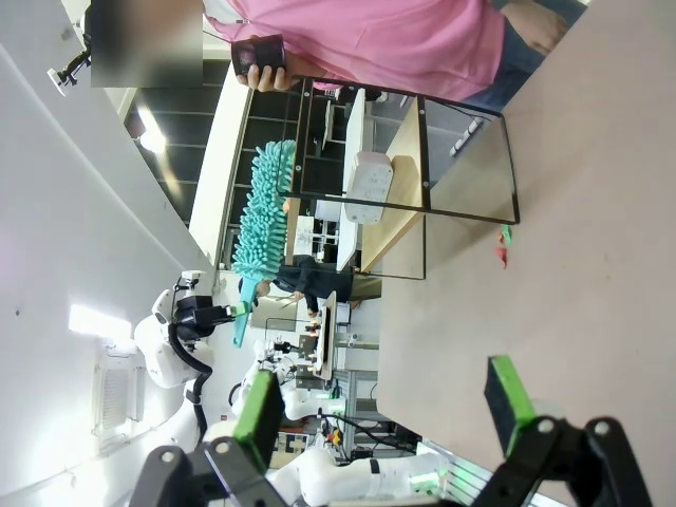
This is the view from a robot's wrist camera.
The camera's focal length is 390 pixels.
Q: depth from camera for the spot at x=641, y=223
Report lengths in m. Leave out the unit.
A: 0.281
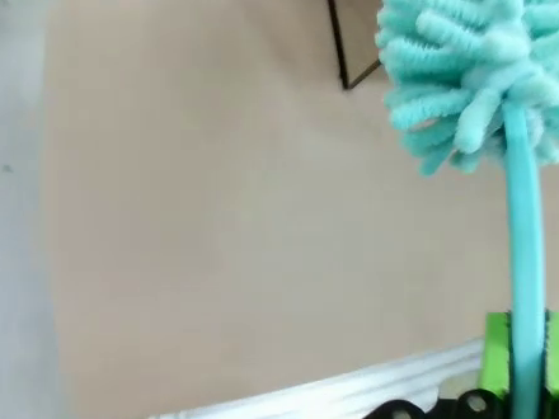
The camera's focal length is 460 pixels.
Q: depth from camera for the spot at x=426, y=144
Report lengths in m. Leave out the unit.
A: 0.153
